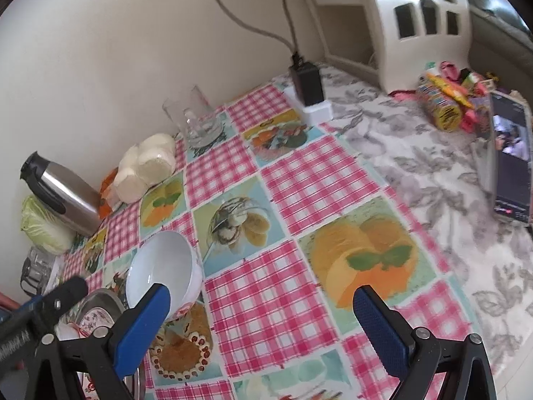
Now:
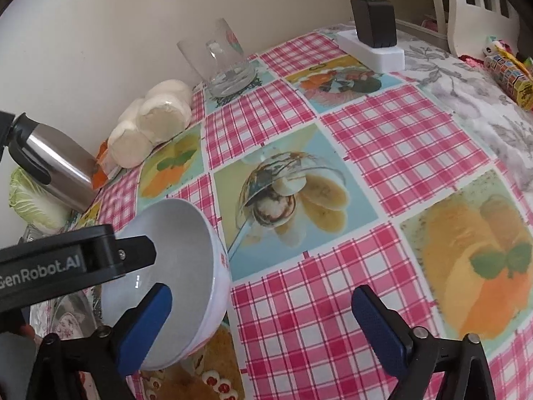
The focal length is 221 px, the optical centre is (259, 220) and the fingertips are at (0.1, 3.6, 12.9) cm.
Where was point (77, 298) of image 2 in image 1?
[103, 295]
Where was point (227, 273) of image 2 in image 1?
[201, 273]
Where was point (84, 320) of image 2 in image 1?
[113, 308]
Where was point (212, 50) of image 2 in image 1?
[188, 117]
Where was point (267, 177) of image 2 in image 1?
[225, 214]
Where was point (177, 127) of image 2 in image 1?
[165, 173]
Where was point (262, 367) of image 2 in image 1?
[222, 325]
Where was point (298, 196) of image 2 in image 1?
[242, 226]
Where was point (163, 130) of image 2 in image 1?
[155, 176]
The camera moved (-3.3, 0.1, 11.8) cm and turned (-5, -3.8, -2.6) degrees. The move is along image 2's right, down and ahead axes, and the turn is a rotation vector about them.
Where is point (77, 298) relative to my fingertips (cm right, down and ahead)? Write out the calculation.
In image 1: (103, 295)
Lens distortion: too large to triangulate
Depth by eye: about 14.8 cm
Right of the camera: about -17.6 cm
Down from the camera: about 7.5 cm
Offset = (right, down, depth) - fingertips = (-17.6, 7.5, 14.8) - (0.1, 3.6, 12.9) = (-17.7, 3.9, 1.9) cm
Between the fingers? no
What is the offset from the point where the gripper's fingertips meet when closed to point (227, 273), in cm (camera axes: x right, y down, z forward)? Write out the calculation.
In image 1: (201, 273)
Lens distortion: too large to triangulate
Depth by eye: about 11.7 cm
Right of the camera = (x - centre x) * depth / focal length = (227 - 259) * 11.7 / 221 = -1.7 cm
Down from the camera = (y - centre y) * depth / focal length = (273 - 220) * 11.7 / 221 = 2.8 cm
Offset = (right, down, depth) - fingertips = (-1.7, 2.8, 11.7) - (0.1, 3.6, 12.9) = (-1.8, -0.8, -1.2) cm
Between the fingers? maybe
